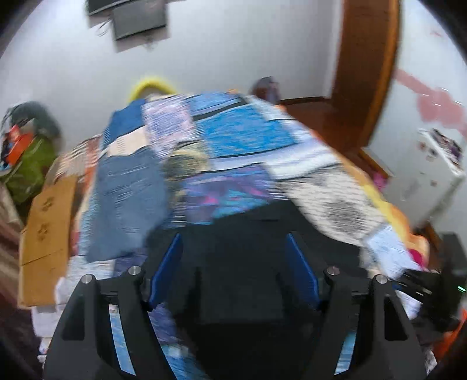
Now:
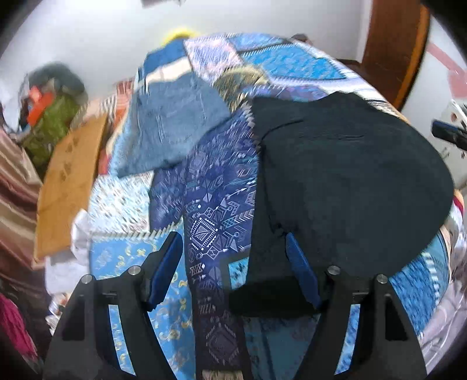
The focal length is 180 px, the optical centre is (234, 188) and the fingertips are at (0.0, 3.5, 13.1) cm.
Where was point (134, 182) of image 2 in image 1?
[100, 267]
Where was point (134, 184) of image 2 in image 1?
[100, 269]
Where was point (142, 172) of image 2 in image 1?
[105, 259]
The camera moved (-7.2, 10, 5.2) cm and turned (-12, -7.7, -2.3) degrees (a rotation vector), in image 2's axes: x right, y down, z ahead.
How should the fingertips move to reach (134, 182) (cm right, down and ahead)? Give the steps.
In image 1: (100, 267)
Lens distortion: too large to triangulate
Depth by eye ≈ 27.4 cm
Right of the camera ≈ -17.0 cm
Down from the camera ≈ -1.0 cm
Offset = (right, down, depth) - fingertips = (-17.0, -1.0, 27.4) - (0.0, 3.5, 13.1) = (-17.0, -4.5, 14.3) cm
Would closing now pinch that exact spot? no
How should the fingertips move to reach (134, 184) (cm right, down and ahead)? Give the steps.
In image 1: (100, 269)
Lens distortion: too large to triangulate
Depth by eye ≈ 27.2 cm
Right of the camera ≈ -16.9 cm
Down from the camera ≈ -0.7 cm
Offset = (right, down, depth) - fingertips = (-16.9, -0.7, 27.2) - (0.0, 3.5, 13.1) = (-16.9, -4.2, 14.1) cm
Would closing now pinch that exact spot? no
